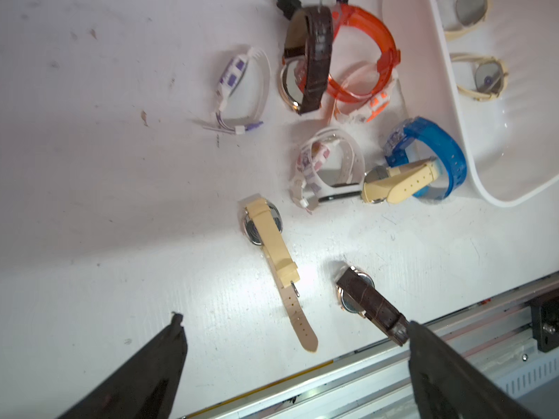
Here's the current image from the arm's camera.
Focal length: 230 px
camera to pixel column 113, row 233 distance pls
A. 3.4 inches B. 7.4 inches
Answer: B
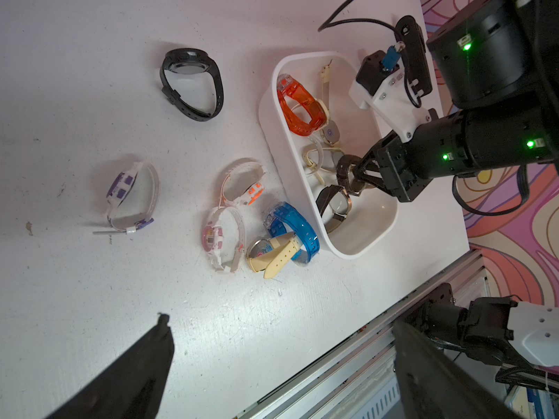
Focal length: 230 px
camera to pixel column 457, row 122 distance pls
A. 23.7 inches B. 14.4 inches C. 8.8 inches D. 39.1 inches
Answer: C
